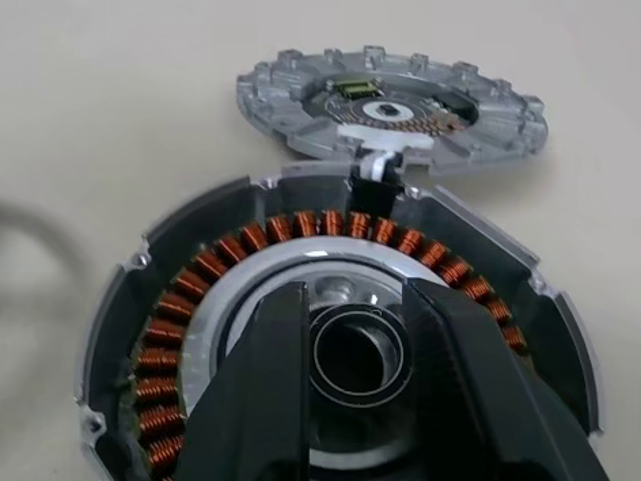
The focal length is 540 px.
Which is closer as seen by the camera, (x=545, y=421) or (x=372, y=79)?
(x=545, y=421)

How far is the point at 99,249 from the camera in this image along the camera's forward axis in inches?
5.39

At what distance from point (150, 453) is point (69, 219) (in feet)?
0.25

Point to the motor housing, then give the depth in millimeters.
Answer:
[341, 360], 102 millimeters

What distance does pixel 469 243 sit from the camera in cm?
12.1

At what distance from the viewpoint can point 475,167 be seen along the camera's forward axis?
134 millimetres

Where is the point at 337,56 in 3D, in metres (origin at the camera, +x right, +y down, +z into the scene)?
(0.006, -0.063, 0.182)

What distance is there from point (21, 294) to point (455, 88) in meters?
0.14

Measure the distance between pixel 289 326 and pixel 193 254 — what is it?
0.05 m

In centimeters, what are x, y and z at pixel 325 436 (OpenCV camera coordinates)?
(0.1, 3.3, 9.1)

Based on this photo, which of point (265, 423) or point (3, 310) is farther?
point (3, 310)

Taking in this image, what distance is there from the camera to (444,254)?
12.2cm

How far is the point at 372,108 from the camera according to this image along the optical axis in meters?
0.16

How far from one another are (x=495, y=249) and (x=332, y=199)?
39 mm

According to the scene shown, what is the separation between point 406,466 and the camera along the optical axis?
89 mm

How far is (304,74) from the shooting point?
0.564ft

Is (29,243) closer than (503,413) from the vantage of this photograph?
No

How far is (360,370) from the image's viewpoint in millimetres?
100
